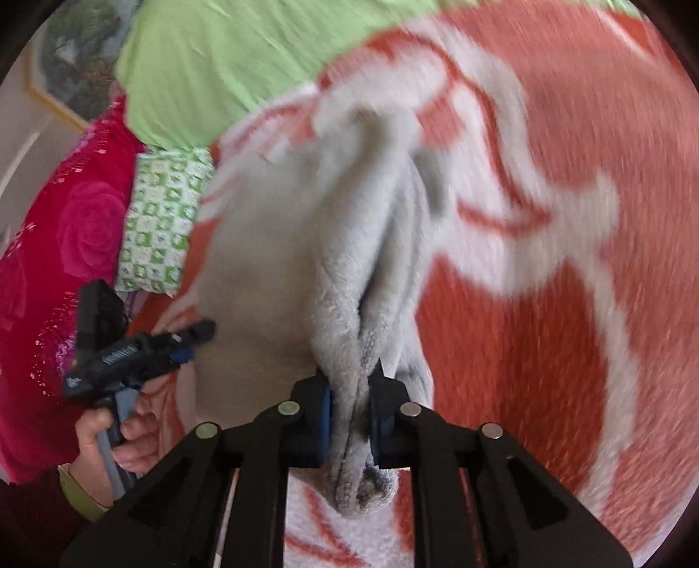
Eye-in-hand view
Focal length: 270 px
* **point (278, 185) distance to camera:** 9 in.
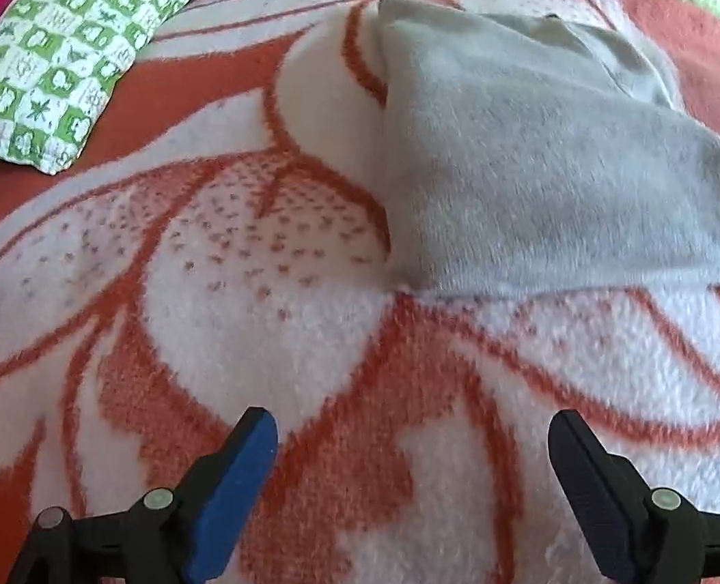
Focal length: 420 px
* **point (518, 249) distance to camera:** 7 in.
